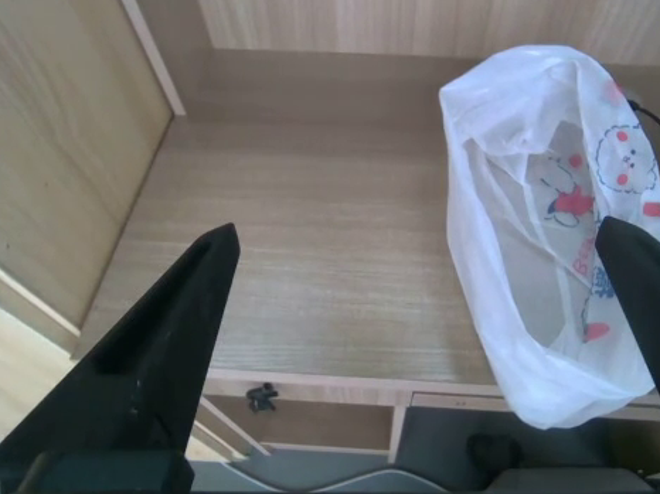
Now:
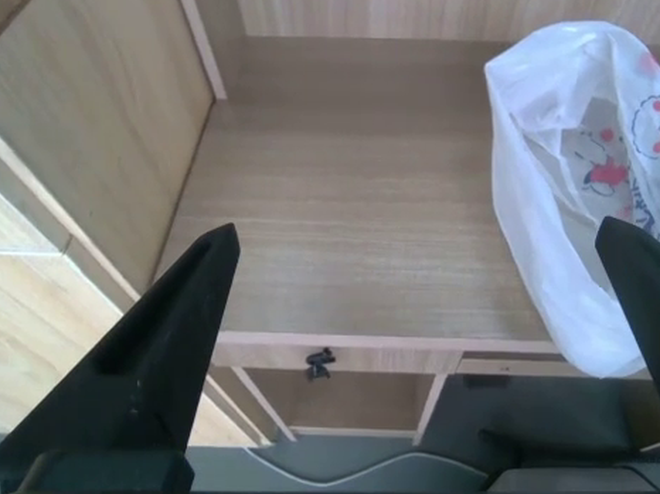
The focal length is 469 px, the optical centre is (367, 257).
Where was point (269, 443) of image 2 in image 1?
[243, 457]
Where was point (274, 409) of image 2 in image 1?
[239, 428]
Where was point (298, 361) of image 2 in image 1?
[243, 394]
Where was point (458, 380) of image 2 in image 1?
hidden
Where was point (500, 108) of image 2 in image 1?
[452, 135]
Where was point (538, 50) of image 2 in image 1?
[499, 74]
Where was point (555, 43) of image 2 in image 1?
[517, 67]
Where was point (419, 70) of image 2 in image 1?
[387, 87]
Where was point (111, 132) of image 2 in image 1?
[35, 159]
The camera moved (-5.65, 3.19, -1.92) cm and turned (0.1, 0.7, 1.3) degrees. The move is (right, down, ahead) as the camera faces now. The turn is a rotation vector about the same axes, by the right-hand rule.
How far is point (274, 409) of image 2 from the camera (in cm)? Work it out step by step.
Match in image 1: (239, 428)
Lens distortion: small
Without the rotation = (239, 428) rotated by (-0.1, -0.7, -1.3) degrees = (237, 432)
Shift in x = 237 - 274 = -37 px
Pixels from centre = 237 - 367 = -130 px
Depth = (focal length * move right - pixels from centre * move ahead) / shift = (469 * (-5.65) - (-130) * (-1.92)) / (-37) = (-2649.85 - 249.6) / (-37) = -2899.45 / (-37) = 78.4 cm
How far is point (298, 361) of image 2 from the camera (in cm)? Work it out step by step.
Match in image 1: (243, 394)
Lens distortion: small
Without the rotation = (243, 394) rotated by (-0.1, -0.7, -1.3) degrees = (240, 398)
Shift in x = 240 - 298 = -58 px
Pixels from centre = 240 - 367 = -127 px
Depth = (focal length * move right - pixels from centre * move ahead) / shift = (469 * (-5.65) - (-127) * (-1.92)) / (-58) = (-2649.85 - 243.84) / (-58) = -2893.69 / (-58) = 49.9 cm
